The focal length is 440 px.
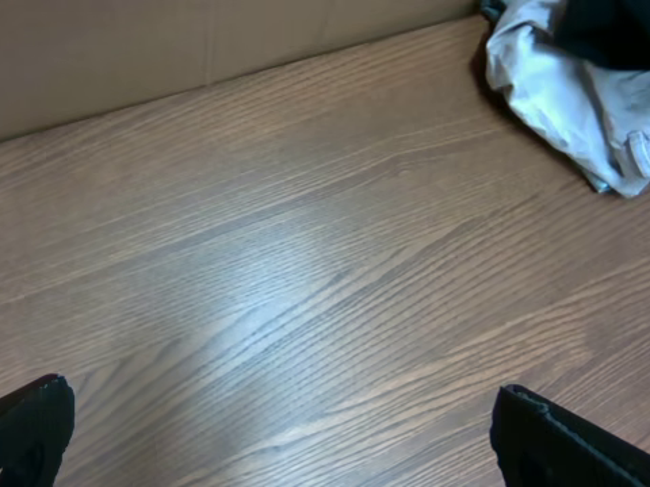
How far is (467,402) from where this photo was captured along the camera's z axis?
1.533 ft

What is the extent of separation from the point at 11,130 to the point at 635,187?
0.706 m

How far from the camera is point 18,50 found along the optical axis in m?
0.330

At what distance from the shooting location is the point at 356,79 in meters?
0.547

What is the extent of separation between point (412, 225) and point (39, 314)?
0.397m

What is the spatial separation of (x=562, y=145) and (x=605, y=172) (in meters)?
0.060

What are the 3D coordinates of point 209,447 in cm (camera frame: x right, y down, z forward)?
(-10.8, 19.0, 39.9)

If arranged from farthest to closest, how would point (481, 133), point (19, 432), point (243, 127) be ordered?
point (481, 133), point (243, 127), point (19, 432)

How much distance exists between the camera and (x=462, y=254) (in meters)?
0.513

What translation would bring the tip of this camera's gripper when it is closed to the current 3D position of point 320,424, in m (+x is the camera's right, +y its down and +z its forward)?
(0.004, 0.142, 0.333)

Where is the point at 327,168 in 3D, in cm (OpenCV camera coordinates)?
(0.1, -8.6, 50.5)

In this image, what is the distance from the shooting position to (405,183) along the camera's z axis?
0.523 metres

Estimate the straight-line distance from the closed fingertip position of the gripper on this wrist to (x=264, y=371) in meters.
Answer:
0.350

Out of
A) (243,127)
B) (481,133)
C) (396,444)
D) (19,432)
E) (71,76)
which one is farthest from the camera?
(481,133)

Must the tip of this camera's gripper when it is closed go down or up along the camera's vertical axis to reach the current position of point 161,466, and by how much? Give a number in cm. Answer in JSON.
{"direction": "down", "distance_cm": 16.9}

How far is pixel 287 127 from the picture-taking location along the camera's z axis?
508mm

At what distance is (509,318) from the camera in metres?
0.504

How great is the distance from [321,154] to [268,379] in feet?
0.833

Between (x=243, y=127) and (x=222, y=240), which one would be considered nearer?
(x=222, y=240)

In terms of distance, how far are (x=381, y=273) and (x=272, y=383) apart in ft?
0.534

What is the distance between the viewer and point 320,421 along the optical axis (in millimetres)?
428

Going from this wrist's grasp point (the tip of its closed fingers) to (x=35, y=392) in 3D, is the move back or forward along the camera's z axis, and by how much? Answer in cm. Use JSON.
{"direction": "back", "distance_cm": 1.7}

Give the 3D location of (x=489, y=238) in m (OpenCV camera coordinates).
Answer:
(0.189, -0.005, 0.527)

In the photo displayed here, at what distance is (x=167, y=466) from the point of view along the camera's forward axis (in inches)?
15.22

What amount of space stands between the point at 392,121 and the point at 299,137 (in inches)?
4.64

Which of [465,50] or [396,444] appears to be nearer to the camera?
[396,444]

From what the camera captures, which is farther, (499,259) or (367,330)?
(499,259)
